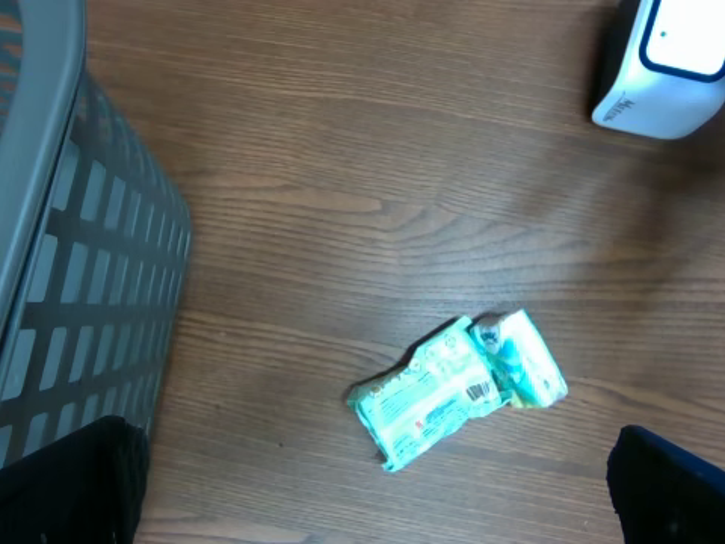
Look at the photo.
### In the left-right direction, how far is the grey basket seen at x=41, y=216 from the fingers? (in cm) Tell me briefly.
For the grey basket: 10.5 cm left.

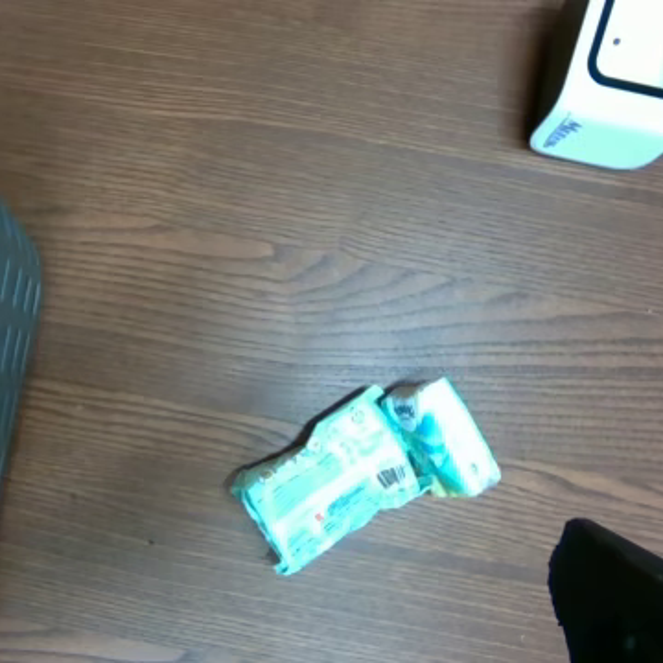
### In the left-right direction, how far is the white barcode scanner from the fingers? (in cm) Tell me briefly.
For the white barcode scanner: 23.4 cm right.

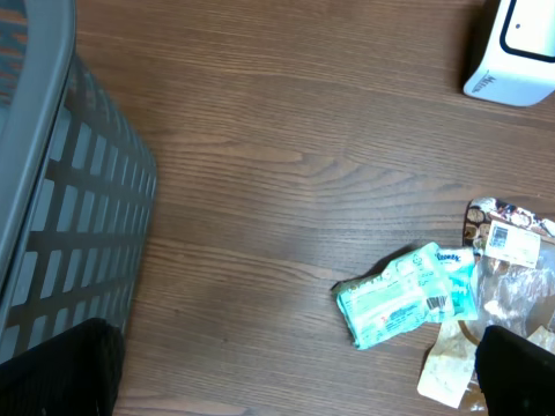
### In the left-right direction, how far is the white barcode scanner from the fingers? (in cm) Tell me briefly.
For the white barcode scanner: 23.5 cm right.

